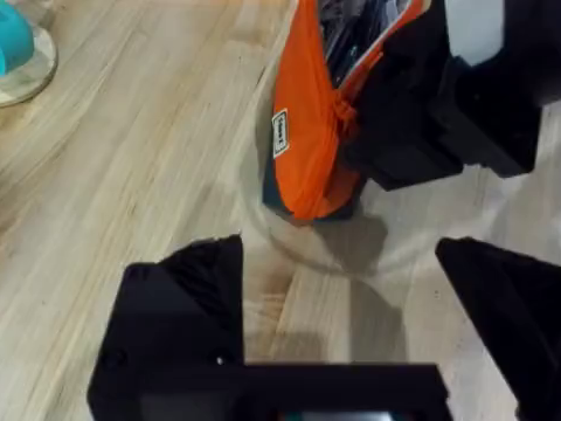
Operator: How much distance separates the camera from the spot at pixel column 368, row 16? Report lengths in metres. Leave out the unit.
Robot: 0.401
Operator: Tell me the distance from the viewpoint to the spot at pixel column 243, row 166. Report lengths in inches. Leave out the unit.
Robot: 14.8
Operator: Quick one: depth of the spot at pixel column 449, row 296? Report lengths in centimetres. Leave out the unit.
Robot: 35.7
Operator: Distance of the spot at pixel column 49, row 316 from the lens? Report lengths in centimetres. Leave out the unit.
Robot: 31.5
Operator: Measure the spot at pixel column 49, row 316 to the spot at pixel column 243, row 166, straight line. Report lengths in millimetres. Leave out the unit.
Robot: 199
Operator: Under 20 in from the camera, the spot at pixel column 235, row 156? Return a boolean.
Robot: True
